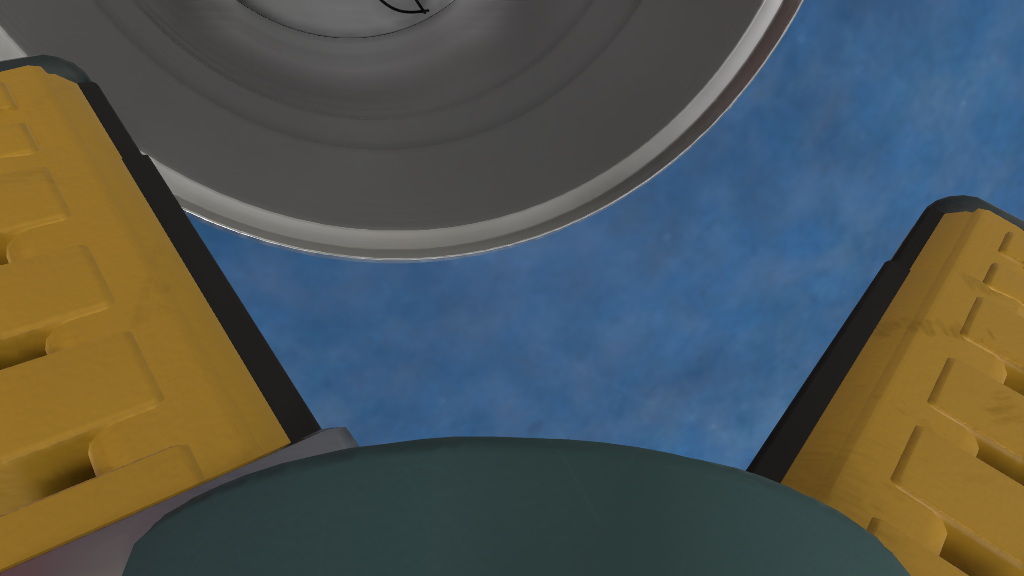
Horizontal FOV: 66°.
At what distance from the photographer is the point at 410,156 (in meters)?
0.320

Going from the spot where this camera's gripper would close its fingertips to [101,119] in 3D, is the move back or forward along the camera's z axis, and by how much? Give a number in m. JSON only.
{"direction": "back", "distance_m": 0.023}

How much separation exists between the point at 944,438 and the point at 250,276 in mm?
492

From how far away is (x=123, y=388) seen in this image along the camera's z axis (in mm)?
65

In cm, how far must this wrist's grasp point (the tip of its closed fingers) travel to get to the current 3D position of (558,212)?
16.6

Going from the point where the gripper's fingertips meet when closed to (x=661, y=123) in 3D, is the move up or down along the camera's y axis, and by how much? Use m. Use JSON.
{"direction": "up", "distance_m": 0.048}

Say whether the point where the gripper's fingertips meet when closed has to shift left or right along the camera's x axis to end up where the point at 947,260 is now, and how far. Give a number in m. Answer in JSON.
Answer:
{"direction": "right", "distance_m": 0.054}

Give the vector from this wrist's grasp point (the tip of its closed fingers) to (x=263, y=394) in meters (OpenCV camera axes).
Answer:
(-0.023, 0.020, -0.048)

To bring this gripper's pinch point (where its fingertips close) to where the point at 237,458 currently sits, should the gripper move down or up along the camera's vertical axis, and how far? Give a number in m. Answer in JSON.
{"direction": "down", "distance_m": 0.024}

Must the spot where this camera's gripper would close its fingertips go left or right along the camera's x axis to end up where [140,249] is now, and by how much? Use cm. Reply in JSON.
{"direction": "left", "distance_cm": 3.7}

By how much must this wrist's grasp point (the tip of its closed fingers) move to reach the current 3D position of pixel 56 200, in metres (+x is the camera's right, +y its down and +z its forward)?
(-0.046, 0.002, -0.039)

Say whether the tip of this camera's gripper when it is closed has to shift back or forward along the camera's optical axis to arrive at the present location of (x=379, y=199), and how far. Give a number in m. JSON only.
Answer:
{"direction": "forward", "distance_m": 0.169}

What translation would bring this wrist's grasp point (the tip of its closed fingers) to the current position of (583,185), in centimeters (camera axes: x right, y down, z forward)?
(2.5, -2.6, 16.5)

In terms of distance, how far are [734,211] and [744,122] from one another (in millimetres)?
68

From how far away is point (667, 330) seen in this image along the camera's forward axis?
24.91 inches

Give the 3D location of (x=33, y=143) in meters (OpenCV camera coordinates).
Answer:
(-0.051, -0.016, 0.085)

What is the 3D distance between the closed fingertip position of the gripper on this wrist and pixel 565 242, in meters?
0.457

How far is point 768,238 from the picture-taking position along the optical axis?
24.48 inches

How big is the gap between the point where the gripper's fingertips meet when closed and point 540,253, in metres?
0.454

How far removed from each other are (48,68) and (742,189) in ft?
1.810
